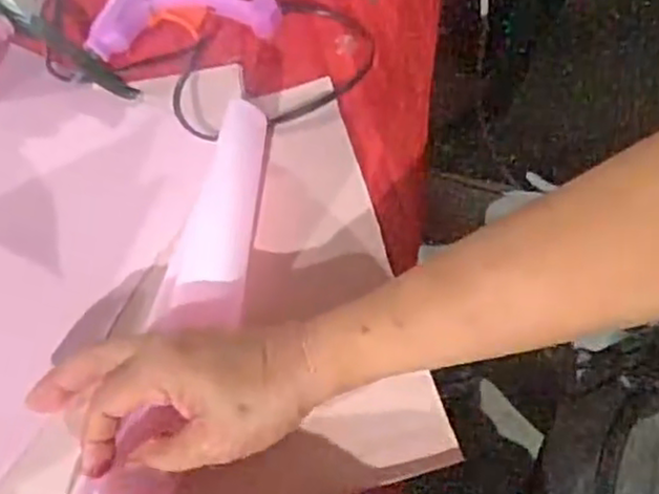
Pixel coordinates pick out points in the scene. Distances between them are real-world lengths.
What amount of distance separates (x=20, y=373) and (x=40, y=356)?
0.014 m

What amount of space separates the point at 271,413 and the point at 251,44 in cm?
26.1

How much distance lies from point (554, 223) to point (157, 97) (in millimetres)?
285

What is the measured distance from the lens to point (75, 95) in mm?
494

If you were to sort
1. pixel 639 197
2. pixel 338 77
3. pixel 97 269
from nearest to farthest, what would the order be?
pixel 639 197 → pixel 97 269 → pixel 338 77

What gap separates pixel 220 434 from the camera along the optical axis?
0.348 meters

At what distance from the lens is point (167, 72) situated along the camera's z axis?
49.7 centimetres

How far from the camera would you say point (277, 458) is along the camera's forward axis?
38.1 cm

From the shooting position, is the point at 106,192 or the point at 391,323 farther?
the point at 106,192

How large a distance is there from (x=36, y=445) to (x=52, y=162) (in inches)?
7.10

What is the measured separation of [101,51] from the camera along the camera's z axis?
494 mm

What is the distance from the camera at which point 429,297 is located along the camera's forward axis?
342 mm

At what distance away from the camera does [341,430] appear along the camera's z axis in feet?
1.280

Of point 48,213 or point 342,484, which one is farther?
point 48,213

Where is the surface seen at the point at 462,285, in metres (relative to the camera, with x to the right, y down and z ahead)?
(0.061, 0.018, 0.336)

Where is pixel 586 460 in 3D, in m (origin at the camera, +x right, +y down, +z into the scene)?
(0.121, 0.101, 0.340)

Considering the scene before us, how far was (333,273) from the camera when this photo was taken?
17.00 inches

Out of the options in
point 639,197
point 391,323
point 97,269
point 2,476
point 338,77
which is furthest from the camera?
point 338,77

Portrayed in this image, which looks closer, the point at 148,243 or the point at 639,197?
the point at 639,197

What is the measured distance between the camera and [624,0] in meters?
0.764

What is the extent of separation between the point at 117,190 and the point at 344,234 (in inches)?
5.76

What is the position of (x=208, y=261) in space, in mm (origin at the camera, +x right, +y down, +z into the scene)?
(-68, 8, 411)

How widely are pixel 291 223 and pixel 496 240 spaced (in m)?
0.148
